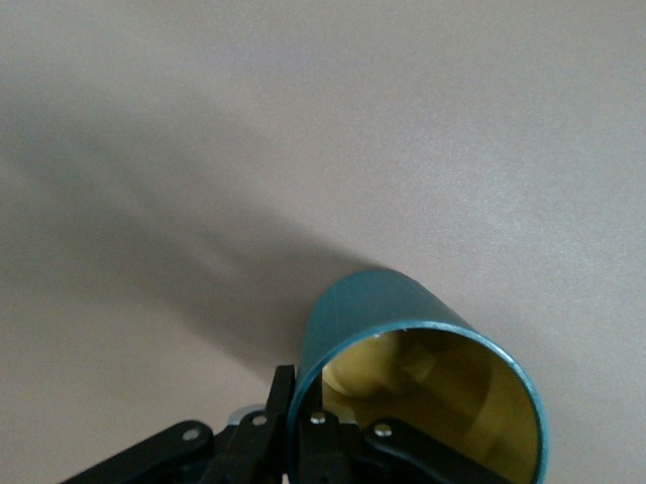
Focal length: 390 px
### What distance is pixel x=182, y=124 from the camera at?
195 mm

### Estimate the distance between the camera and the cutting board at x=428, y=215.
not visible

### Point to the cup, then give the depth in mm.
x=379, y=308, 138 mm

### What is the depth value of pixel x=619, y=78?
185 mm

